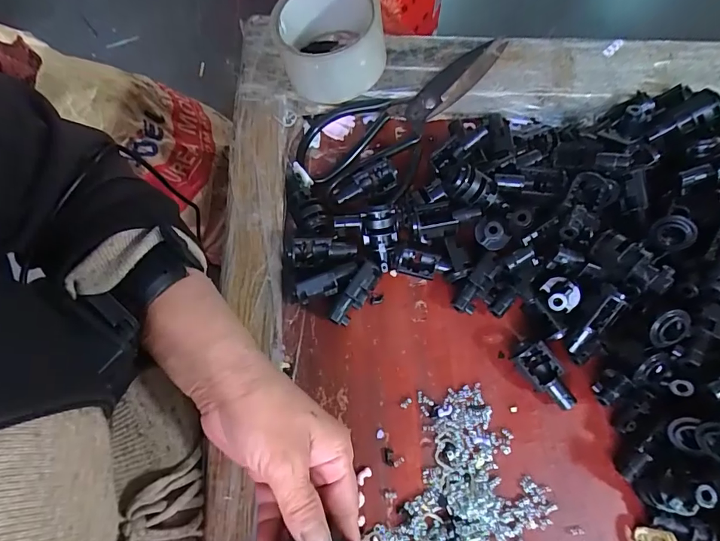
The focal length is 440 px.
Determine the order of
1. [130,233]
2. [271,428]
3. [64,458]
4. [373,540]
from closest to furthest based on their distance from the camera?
1. [64,458]
2. [271,428]
3. [130,233]
4. [373,540]

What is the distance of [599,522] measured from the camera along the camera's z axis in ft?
0.976

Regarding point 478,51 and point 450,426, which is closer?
point 450,426

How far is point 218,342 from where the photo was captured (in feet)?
0.770

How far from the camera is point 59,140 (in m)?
0.252

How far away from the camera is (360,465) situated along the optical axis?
303 mm

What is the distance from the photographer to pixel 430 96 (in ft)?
1.224

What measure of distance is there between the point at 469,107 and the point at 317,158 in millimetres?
143

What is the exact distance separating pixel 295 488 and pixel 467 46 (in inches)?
14.68

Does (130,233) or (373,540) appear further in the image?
(373,540)

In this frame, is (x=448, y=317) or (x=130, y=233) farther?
(x=448, y=317)

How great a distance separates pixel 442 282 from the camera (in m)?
0.345

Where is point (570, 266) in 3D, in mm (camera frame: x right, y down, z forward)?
(151, -3, 314)

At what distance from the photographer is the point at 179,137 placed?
27.33 inches

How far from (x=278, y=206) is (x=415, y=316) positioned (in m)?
0.139

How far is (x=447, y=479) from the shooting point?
29.9 cm

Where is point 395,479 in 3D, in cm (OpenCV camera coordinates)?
(2.4, 14.3, 29.9)

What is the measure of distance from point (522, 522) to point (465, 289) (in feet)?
0.529

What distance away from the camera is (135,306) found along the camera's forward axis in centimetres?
24.6

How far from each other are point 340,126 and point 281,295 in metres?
0.162

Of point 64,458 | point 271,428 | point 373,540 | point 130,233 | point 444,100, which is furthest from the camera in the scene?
point 444,100

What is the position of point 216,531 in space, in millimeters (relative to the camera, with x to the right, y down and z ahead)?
(-88, 160, 269)

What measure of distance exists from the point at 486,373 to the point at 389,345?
0.249 ft
